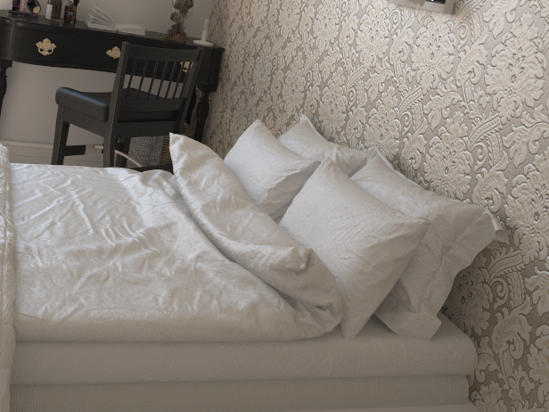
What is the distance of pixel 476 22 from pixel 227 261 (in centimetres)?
90

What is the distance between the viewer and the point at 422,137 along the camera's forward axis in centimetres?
226

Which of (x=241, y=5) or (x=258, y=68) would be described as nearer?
(x=258, y=68)

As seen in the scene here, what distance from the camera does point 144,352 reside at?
5.47ft

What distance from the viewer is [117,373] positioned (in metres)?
1.66

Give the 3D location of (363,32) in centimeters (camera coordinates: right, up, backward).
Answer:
(30, 58, -261)

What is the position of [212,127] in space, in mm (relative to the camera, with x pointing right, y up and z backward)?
(-320, 402, -4041)

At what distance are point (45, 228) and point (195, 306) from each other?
1.73ft

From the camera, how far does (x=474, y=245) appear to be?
1960 mm

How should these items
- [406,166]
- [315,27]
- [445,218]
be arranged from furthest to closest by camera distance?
[315,27] → [406,166] → [445,218]

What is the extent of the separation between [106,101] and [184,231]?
4.43ft

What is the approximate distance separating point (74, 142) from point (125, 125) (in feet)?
3.34

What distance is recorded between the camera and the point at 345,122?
2699 mm

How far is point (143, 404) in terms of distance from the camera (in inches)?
66.3

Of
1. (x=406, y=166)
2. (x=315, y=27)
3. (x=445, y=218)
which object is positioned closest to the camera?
(x=445, y=218)

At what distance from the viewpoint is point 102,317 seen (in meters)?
1.63

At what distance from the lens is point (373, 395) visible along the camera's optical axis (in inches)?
74.6

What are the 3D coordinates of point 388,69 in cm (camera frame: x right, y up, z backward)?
(36, 43, -245)

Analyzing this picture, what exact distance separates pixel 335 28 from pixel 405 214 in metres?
1.03

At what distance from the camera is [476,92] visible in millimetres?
2035

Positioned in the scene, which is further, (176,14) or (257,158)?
(176,14)

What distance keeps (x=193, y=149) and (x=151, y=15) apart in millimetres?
1723

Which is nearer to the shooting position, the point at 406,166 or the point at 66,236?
the point at 66,236
